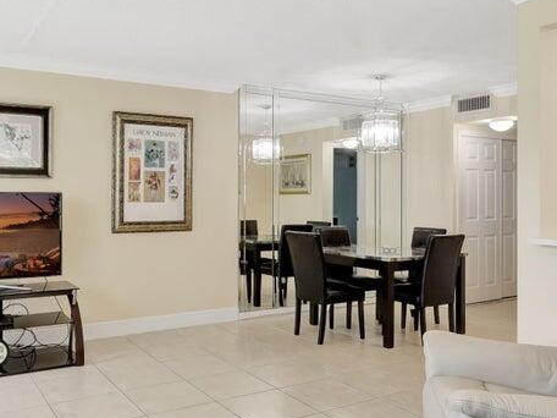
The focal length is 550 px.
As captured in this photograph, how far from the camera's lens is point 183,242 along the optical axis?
5123 mm

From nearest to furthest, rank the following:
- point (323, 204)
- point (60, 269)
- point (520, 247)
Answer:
point (520, 247) < point (60, 269) < point (323, 204)

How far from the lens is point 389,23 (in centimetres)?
363

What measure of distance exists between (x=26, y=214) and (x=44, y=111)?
0.91 metres

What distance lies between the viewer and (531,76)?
3011 mm

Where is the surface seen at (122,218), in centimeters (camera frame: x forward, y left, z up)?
(474, 137, -8)

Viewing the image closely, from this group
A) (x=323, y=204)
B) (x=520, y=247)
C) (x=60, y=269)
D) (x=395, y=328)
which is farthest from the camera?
(x=323, y=204)

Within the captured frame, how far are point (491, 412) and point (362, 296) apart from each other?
3.05m

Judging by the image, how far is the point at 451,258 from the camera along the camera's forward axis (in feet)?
15.6

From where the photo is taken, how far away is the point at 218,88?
5.28 metres

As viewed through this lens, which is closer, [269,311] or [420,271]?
[420,271]

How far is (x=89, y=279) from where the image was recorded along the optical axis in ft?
15.1

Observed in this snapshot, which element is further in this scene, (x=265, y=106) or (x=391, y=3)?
(x=265, y=106)

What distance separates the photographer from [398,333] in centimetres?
510

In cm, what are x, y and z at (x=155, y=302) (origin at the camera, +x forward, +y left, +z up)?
(496, 112, -84)

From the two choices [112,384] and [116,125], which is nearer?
[112,384]

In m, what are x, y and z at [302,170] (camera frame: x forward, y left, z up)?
(6.09, -0.24, 0.42)

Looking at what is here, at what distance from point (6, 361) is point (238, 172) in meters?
2.66

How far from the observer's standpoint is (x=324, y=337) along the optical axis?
191 inches

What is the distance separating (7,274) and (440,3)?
3.40 meters

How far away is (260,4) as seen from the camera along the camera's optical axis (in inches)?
126

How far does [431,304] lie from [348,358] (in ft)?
3.00

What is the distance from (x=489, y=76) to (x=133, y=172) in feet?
11.0
